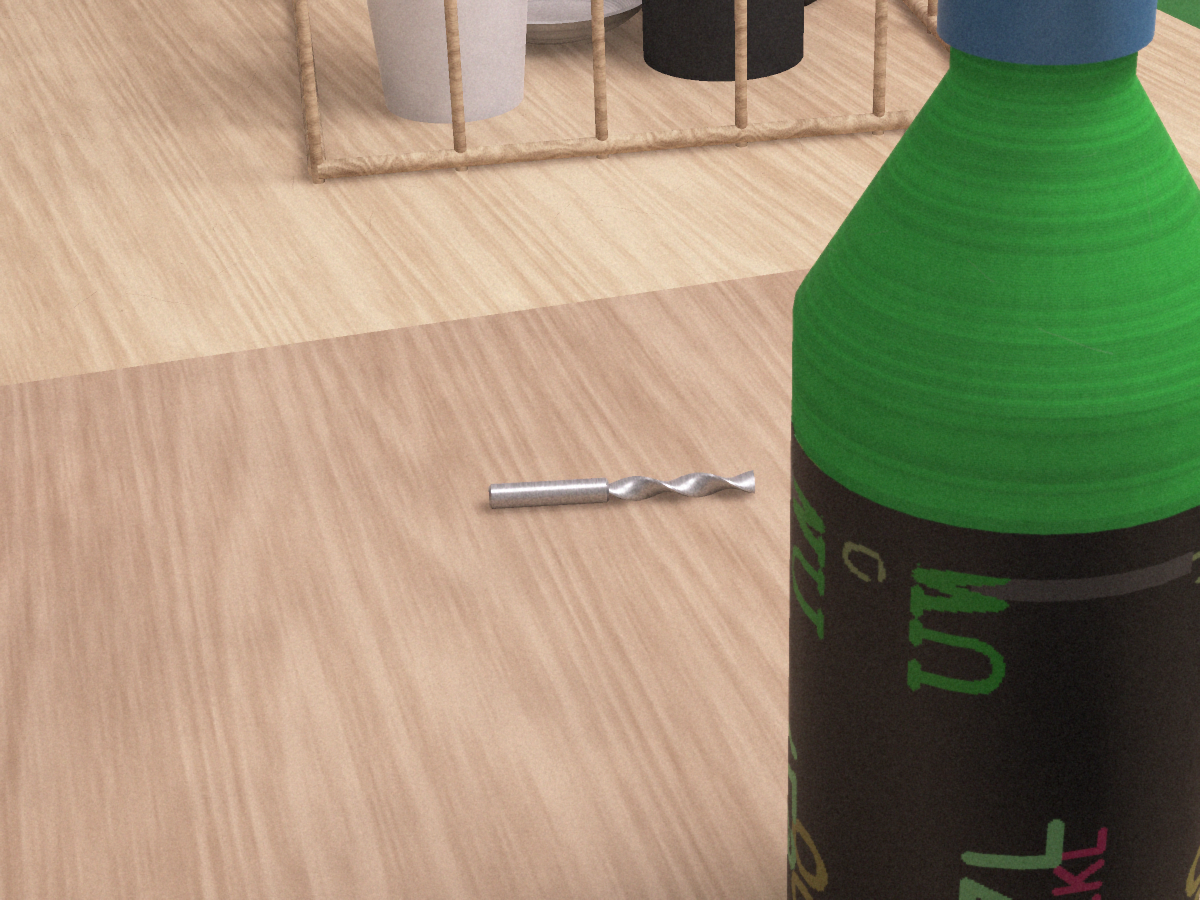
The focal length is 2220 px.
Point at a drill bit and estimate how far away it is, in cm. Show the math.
Pixel: (613, 489)
Opposite edges: (489, 496), (754, 481)
Span in pixels = √((754 - 489)² + (496 - 481)²) = 265 px
True span ≈ 6.5 cm
Distance from the camera = focal length · true span / span in pixels = 2220 · 6.5 / 265 = 54.5 cm
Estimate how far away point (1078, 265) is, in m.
0.303
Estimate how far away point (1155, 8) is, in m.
0.305
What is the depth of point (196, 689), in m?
0.479
